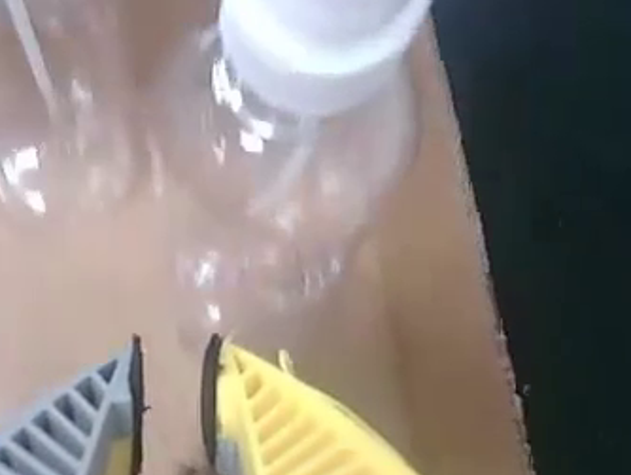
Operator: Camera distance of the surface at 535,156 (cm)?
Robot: About 24.4 cm from the camera.
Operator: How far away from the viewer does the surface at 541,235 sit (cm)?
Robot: I'd say 23.8 cm.
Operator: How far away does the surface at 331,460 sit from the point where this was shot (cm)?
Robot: Looks like 10.0 cm.
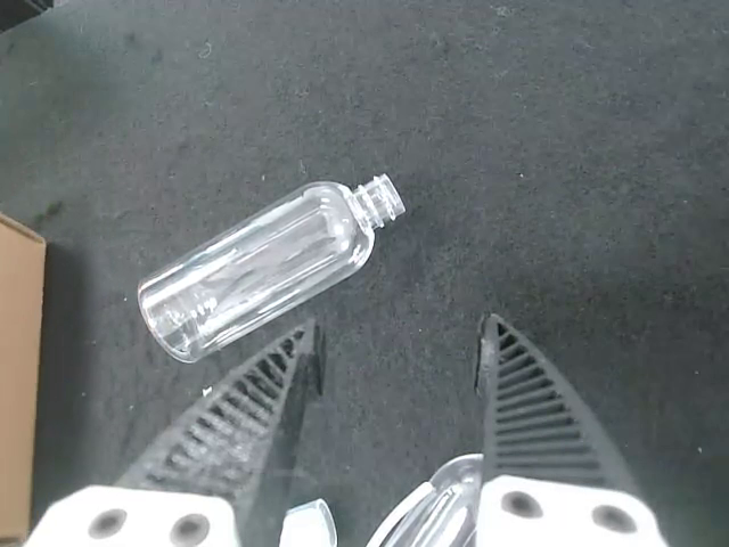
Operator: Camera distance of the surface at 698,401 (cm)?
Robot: About 18.1 cm from the camera.
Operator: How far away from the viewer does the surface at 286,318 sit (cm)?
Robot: I'd say 23.1 cm.
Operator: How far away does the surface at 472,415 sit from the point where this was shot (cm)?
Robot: Looks like 19.7 cm.
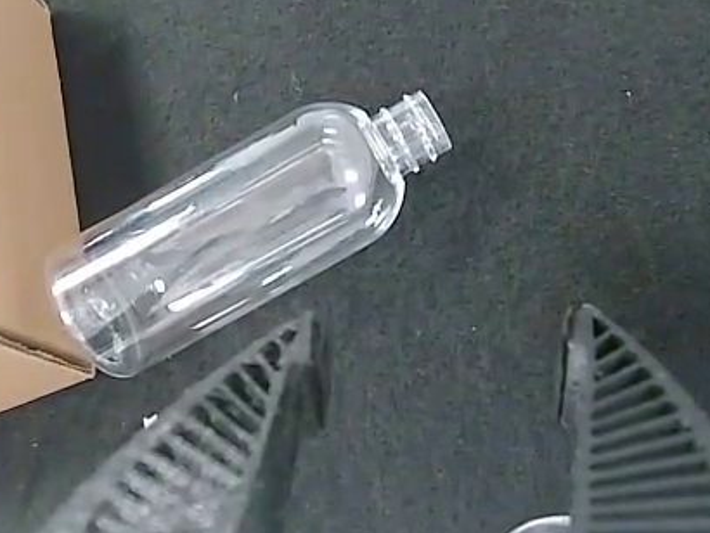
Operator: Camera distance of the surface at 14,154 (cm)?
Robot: About 23.0 cm from the camera.
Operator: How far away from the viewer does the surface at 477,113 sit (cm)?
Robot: I'd say 23.6 cm.
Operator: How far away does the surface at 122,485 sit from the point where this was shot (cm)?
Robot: Looks like 9.8 cm.
